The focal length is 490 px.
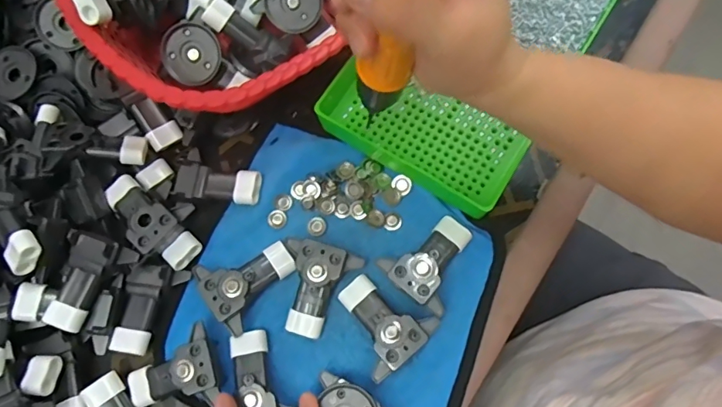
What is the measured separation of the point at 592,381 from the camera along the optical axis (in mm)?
318

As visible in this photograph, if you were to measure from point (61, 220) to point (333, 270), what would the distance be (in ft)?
0.63

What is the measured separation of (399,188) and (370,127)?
53 millimetres

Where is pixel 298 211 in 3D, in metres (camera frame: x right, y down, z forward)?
(-0.048, 0.006, 0.374)

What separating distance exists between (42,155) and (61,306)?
0.353 feet

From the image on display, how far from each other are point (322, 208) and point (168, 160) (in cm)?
13.3

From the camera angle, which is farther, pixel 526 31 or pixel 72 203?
pixel 526 31

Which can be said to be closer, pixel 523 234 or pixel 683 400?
pixel 683 400

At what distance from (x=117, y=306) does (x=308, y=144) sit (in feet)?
0.60

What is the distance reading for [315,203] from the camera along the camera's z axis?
0.37 m

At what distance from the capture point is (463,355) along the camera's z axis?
1.094 feet

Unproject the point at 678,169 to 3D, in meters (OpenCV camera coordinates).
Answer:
(0.171, -0.018, 0.263)

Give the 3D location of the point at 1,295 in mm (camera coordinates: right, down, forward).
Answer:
(-250, 64, 338)

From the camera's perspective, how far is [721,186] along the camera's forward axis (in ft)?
0.86

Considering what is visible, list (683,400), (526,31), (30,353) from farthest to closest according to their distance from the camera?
(526,31) → (30,353) → (683,400)

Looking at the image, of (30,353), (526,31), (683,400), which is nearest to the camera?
(683,400)

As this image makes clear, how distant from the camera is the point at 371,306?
337 millimetres

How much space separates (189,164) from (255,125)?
6.4 cm

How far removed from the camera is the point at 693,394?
0.24 metres

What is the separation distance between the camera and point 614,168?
10.59 inches

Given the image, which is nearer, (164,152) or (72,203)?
(72,203)

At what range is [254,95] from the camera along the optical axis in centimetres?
30.2

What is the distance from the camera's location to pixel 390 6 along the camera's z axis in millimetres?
195
